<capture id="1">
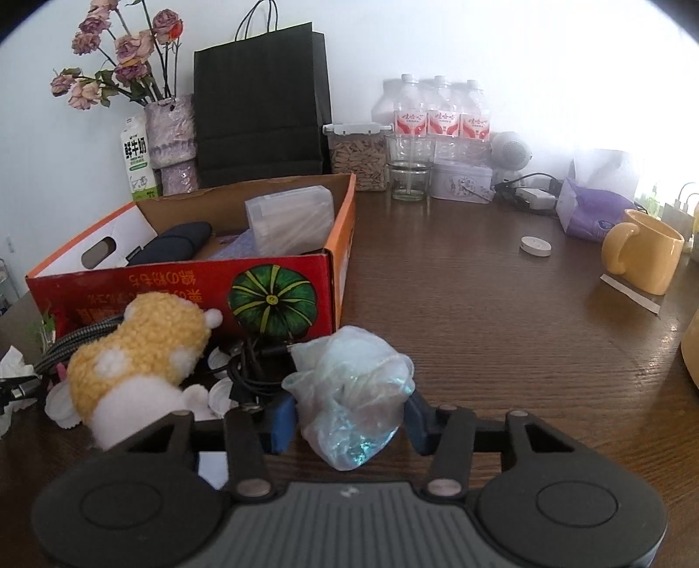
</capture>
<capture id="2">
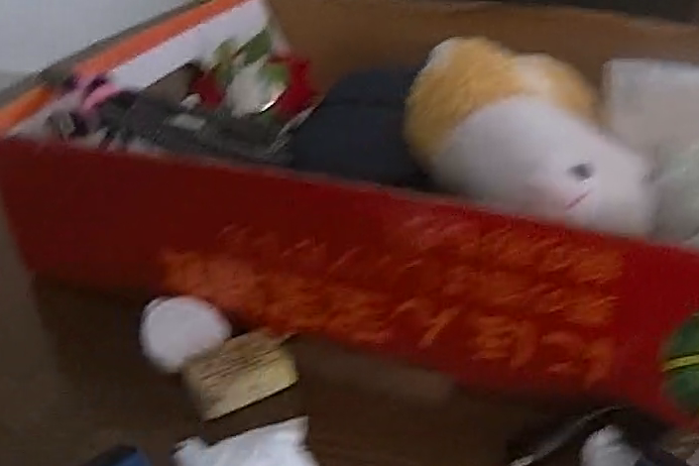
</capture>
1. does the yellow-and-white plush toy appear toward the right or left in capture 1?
left
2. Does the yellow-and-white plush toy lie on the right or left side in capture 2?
right
